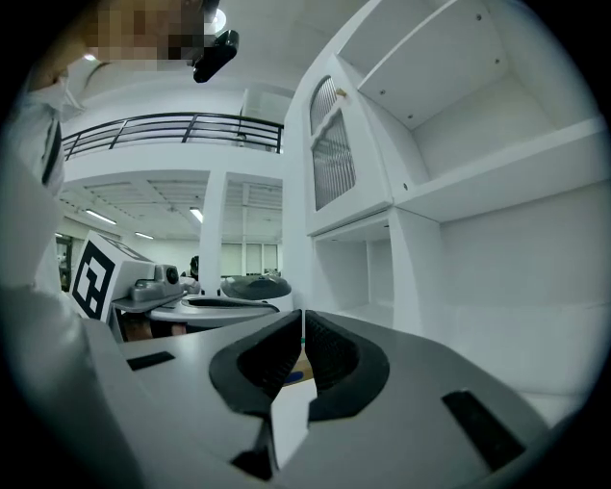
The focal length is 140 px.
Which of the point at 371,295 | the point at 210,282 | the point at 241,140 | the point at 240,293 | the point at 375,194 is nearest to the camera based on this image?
the point at 375,194

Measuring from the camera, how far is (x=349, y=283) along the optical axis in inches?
18.59

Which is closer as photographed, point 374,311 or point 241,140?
point 374,311

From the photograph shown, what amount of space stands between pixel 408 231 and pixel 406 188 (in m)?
0.09

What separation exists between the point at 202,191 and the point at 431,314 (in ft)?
10.64

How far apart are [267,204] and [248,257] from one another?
2595mm

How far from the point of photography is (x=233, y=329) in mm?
72

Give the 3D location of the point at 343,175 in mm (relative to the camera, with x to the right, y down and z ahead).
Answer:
(90, -161, 315)

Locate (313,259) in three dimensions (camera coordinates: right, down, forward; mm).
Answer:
(24, 46, 445)

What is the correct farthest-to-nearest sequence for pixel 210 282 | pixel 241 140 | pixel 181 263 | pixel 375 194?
pixel 181 263
pixel 241 140
pixel 210 282
pixel 375 194

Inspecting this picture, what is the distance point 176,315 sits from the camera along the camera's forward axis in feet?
0.24

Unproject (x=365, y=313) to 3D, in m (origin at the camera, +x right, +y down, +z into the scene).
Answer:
(0.187, 0.217, 0.415)

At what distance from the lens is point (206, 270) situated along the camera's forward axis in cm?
139.8

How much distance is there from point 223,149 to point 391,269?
2280 mm

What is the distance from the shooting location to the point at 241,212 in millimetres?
3126

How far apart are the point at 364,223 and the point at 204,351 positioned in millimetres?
280

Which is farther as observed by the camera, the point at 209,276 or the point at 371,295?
the point at 209,276

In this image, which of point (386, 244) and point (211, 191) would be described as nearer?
point (386, 244)

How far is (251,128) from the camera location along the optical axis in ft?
6.68

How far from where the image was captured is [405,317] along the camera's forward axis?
0.19 metres

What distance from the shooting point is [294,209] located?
4.355 feet

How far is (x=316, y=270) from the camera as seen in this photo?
1.429 ft

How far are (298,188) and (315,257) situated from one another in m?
0.98
